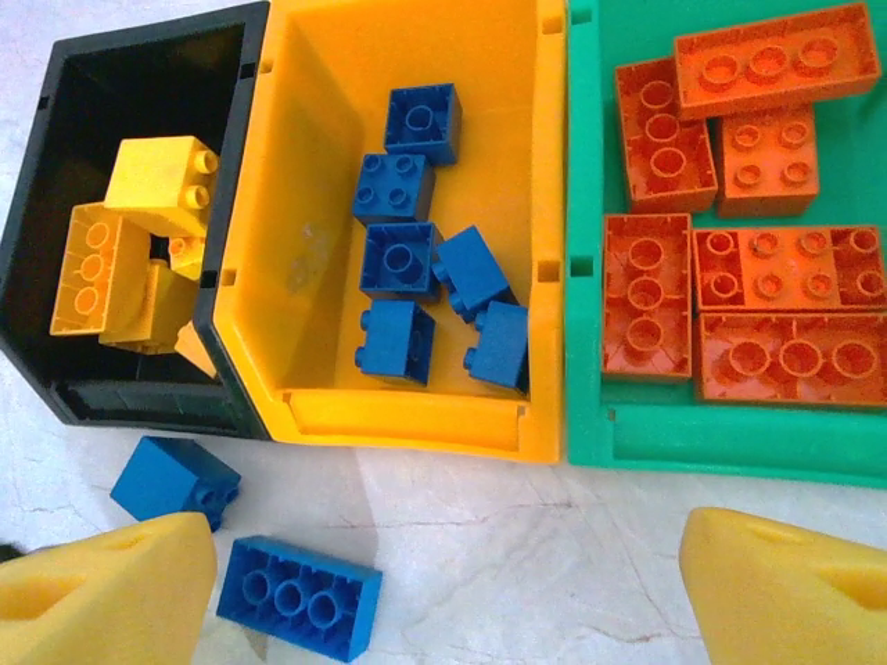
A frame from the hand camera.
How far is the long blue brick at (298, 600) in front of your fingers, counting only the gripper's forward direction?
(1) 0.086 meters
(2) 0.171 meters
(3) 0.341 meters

(1) 0.086 meters

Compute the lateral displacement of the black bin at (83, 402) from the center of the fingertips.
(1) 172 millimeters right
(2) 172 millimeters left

(2) 172 millimeters left

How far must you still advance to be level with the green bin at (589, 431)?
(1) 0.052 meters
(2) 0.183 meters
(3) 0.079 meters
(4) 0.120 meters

(3) 0.079 meters

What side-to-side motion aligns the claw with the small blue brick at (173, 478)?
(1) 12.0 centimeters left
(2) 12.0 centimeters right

(1) 12.0 centimeters left

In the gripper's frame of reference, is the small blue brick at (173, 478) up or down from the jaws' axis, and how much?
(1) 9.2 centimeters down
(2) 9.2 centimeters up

(1) 9.2 centimeters down

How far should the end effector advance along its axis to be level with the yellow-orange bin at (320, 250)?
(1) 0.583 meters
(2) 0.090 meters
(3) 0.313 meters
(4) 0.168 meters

(4) 0.168 meters

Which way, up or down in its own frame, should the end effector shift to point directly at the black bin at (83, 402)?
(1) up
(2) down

(2) down

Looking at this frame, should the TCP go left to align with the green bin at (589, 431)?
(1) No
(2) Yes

(1) No

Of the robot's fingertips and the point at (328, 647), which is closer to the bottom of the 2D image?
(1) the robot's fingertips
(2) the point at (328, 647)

(2) the point at (328, 647)

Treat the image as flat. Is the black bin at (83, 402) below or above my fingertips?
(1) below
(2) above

(2) above

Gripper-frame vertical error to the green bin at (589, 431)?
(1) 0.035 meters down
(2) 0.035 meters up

(1) 0.035 meters down

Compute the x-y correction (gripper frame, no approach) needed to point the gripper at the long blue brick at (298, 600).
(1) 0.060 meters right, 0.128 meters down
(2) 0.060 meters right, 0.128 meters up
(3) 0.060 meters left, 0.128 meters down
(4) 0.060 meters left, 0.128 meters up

(3) 0.060 meters left, 0.128 meters down

